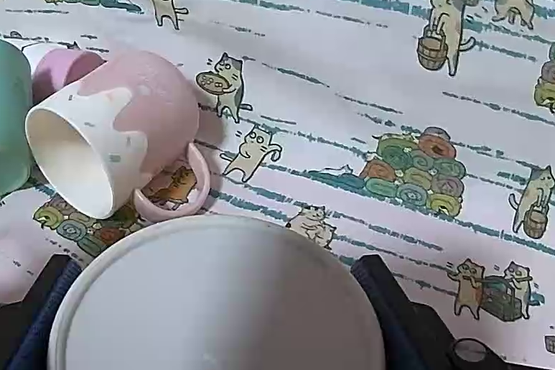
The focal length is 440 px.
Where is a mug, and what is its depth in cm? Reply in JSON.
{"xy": [106, 133], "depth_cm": 24.1}
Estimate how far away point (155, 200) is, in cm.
29.6
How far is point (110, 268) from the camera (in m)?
0.10
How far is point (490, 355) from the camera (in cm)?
6.9
